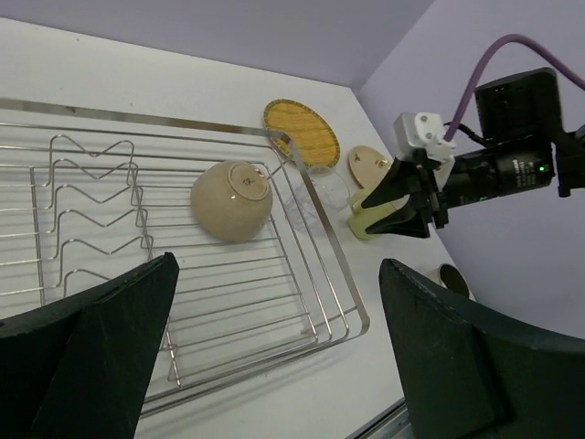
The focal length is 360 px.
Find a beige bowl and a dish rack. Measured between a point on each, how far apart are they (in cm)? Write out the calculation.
Beige bowl: pixel (230, 194), depth ≈ 45.6 cm
Dish rack: pixel (96, 182), depth ≈ 45.6 cm
Difference in the image plane ≈ 17.4 cm
Depth difference = 45.6 - 45.6 = 0.0 cm
Distance = √(difference in the image plane² + depth difference²) = √(17.4² + 0.0²) = 17.4 cm
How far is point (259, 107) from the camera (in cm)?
71.5
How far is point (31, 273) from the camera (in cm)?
37.0
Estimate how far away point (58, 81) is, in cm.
50.3
